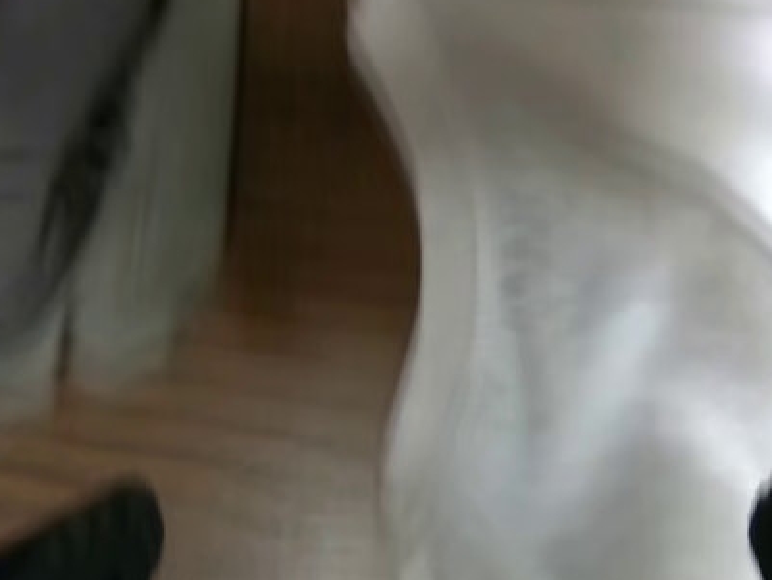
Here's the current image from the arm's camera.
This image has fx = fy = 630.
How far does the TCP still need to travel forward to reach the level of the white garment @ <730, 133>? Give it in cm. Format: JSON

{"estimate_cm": 11.1}

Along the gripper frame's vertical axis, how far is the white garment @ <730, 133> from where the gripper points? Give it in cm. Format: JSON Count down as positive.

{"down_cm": -3.4}

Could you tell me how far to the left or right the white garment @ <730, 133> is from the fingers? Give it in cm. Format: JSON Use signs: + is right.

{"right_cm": 7.9}

